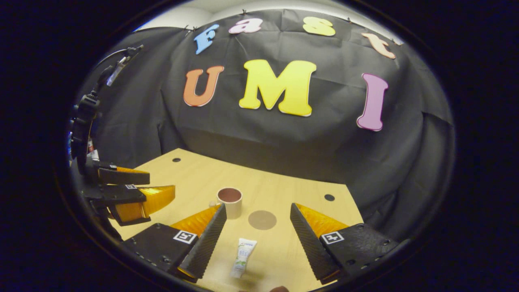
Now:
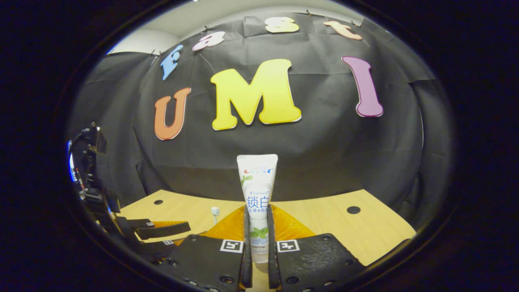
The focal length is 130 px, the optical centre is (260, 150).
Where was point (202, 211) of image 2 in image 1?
[213, 172]
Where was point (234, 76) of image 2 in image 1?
[266, 67]
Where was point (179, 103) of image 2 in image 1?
[211, 78]
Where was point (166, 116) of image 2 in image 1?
[197, 86]
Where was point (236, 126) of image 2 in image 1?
[259, 108]
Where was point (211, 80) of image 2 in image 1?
[244, 65]
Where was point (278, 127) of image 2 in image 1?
[291, 117]
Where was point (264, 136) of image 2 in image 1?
[279, 121]
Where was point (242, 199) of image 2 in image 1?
[250, 166]
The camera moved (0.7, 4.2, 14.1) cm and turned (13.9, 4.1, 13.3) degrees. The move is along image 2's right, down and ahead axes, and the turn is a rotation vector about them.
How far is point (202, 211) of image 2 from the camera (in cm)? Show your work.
Match in image 1: (213, 172)
Lens distortion: too large to triangulate
Depth by eye ≈ 43.4 cm
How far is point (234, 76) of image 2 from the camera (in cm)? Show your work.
Match in image 1: (266, 67)
Lens distortion: too large to triangulate
Depth by eye ≈ 46.9 cm
